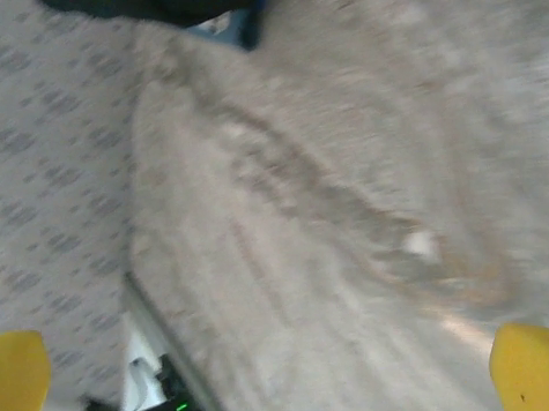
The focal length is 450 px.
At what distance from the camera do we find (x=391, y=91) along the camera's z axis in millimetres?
270

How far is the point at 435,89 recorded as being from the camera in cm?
24.5

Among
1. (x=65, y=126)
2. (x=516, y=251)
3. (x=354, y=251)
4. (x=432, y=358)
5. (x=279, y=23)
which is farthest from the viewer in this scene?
(x=65, y=126)

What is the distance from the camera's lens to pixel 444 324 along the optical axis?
26.0 centimetres

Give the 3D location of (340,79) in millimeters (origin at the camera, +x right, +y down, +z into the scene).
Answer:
(45, -86, 303)

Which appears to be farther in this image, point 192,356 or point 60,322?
point 60,322

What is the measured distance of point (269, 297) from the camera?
1.344 feet

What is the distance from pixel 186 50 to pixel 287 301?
29.8 cm

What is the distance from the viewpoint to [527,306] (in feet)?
0.72

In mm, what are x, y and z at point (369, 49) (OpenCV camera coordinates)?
(60, -99, 280)

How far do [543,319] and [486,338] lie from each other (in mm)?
34

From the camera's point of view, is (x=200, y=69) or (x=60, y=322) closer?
(x=200, y=69)

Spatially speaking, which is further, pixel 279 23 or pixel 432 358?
pixel 279 23

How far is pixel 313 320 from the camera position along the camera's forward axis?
1.180ft

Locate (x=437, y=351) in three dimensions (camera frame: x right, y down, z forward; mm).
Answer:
(94, 84, 266)

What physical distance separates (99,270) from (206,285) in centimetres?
35.3

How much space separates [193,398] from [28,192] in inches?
15.35

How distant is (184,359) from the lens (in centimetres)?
59.4

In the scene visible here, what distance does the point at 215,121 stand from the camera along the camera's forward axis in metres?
0.46

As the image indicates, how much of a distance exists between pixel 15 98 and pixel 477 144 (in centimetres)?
62.0

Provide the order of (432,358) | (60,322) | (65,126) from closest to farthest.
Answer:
1. (432,358)
2. (65,126)
3. (60,322)

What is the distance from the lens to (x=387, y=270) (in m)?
0.29

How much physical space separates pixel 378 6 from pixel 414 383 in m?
0.23
